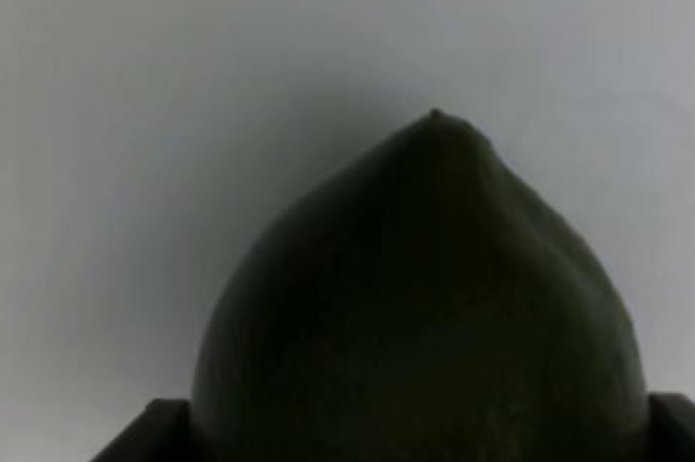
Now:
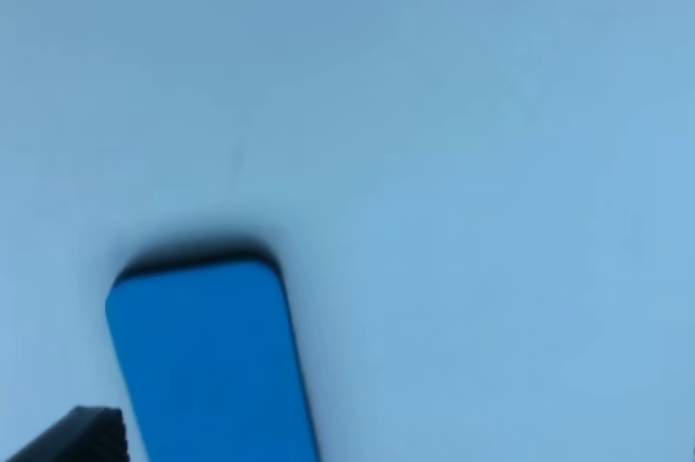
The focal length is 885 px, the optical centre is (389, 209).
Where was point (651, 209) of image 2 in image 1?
out of view
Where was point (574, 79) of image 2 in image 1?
out of view
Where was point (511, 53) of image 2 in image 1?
out of view
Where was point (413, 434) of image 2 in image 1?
out of view
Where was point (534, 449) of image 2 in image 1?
out of view
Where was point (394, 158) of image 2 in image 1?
out of view
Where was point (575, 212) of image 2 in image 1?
out of view
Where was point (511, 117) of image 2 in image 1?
out of view
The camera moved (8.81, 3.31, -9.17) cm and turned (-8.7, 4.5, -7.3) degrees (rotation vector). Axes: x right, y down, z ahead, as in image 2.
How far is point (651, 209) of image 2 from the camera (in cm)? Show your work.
Match in image 1: out of view, so can't triangulate
Estimated depth: about 26.6 cm
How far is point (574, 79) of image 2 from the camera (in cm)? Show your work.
Match in image 1: out of view, so can't triangulate
Estimated depth: about 25.1 cm
